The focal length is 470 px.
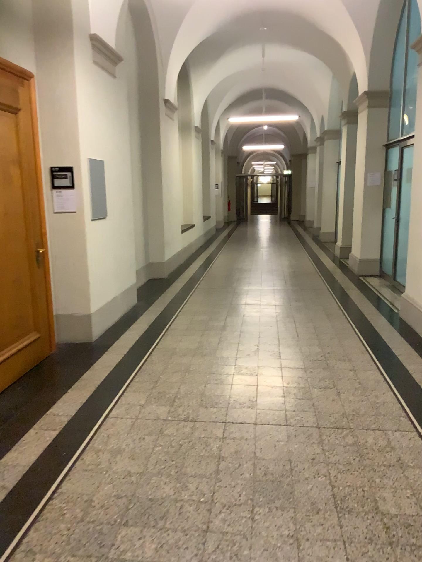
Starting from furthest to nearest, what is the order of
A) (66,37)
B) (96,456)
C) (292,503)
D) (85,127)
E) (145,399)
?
(85,127)
(66,37)
(145,399)
(96,456)
(292,503)

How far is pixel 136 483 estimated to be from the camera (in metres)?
2.47

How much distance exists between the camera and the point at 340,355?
4.26m

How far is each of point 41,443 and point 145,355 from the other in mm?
1527

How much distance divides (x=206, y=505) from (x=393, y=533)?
0.86m

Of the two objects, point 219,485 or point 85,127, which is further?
point 85,127

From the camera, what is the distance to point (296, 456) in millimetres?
2684

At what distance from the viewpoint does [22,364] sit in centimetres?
386

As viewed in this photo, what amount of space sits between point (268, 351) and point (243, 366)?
1.45ft

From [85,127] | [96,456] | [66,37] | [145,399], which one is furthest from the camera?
[85,127]

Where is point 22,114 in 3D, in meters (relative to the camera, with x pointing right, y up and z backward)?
(-1.56, 1.33, -3.88)

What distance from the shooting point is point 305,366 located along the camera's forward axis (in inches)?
158

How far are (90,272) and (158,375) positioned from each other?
4.90 feet

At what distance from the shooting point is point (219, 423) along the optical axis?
10.1 feet

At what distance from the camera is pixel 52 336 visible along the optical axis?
4449 millimetres

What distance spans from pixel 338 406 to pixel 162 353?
1.71 m

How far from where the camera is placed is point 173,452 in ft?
9.04

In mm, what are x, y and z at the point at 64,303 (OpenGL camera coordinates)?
(-1439, -277, -4617)

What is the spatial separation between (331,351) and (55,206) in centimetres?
292

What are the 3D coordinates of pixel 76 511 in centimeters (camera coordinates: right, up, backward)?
(-64, -114, -226)

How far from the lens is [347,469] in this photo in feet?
8.38

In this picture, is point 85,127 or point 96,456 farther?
point 85,127

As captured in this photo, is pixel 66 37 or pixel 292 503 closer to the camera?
pixel 292 503
